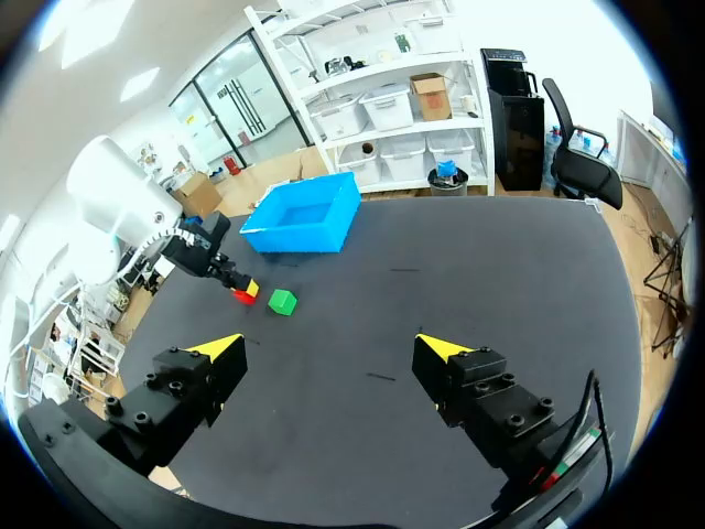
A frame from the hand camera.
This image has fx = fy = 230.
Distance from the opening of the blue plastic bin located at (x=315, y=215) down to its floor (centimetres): 6.9
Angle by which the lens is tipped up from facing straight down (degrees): 45
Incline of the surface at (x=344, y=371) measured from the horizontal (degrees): 0
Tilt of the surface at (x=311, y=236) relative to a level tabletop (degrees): 88
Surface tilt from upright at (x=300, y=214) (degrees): 87
